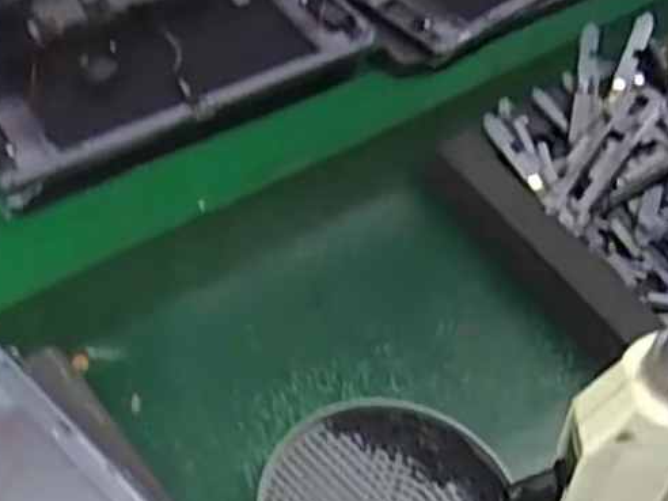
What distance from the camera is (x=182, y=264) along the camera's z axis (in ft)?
1.465

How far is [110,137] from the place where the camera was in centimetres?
47.5

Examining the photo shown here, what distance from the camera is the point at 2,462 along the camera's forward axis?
0.351 m

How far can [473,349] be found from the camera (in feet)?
1.465

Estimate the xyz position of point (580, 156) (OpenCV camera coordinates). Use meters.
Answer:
(0.126, -0.046, 0.495)

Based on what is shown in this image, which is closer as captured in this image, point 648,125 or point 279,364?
point 279,364

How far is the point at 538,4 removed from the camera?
62.3cm

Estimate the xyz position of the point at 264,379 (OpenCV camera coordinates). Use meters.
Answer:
(-0.035, 0.064, 0.418)

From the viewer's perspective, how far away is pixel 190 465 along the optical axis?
1.256 feet

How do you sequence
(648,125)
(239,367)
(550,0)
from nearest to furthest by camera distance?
(239,367) < (648,125) < (550,0)

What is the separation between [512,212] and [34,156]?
262 millimetres

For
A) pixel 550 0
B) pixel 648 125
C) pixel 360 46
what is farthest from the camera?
pixel 550 0

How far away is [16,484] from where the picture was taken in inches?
13.62

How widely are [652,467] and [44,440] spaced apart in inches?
9.91

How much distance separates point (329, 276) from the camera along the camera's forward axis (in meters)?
0.462

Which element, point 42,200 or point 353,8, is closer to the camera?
point 42,200

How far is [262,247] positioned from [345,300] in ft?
0.172

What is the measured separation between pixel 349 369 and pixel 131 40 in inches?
10.08

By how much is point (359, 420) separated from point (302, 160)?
0.174m

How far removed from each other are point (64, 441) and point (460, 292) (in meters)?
0.223

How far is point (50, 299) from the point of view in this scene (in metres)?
0.426

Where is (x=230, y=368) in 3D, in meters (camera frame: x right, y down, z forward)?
(-0.052, 0.059, 0.418)

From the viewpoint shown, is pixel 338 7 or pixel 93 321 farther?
pixel 338 7
